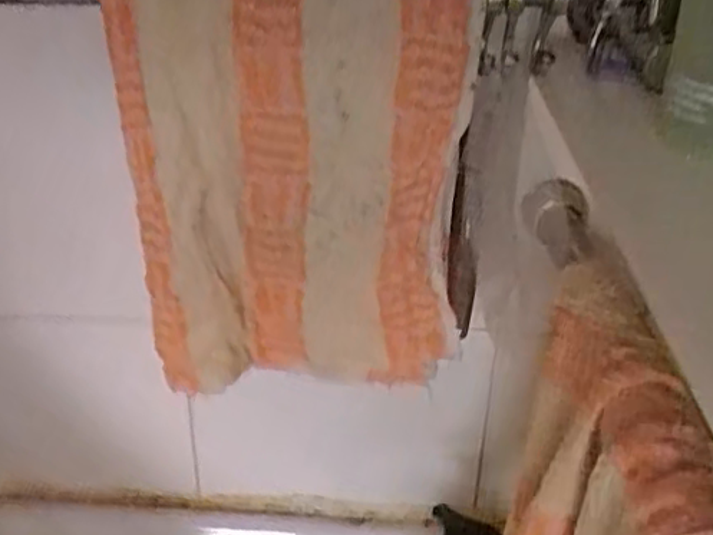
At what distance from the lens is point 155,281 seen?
0.391 metres

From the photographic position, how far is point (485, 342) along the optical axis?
43.5 cm

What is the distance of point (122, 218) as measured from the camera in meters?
0.449

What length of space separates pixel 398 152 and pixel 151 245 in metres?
0.123

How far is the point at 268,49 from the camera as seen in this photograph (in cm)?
34.9

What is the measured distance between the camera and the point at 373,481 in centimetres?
57.0

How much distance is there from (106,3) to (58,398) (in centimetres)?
31.1

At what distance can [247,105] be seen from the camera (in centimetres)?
36.4

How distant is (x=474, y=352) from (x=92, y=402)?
0.278 m

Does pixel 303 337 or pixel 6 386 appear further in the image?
pixel 6 386

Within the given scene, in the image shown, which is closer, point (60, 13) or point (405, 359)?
point (60, 13)

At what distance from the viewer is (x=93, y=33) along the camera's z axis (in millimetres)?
356

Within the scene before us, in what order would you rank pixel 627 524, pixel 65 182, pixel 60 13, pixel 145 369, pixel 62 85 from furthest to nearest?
1. pixel 145 369
2. pixel 65 182
3. pixel 62 85
4. pixel 60 13
5. pixel 627 524

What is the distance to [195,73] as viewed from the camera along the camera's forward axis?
35.7 cm

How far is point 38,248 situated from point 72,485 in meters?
0.209

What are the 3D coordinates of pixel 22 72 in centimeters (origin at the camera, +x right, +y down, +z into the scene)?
(-16.7, -9.8, 39.8)

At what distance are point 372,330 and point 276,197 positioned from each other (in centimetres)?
8.5

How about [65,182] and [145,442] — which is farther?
[145,442]

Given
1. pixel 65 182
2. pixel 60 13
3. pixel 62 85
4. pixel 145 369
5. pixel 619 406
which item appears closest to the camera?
pixel 619 406

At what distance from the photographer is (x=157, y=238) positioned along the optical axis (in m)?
0.380

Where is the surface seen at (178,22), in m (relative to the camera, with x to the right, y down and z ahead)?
(-0.077, -0.106, 0.349)

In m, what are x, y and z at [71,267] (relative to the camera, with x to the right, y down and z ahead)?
(-0.174, 0.000, 0.488)

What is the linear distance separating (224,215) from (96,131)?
0.274 feet
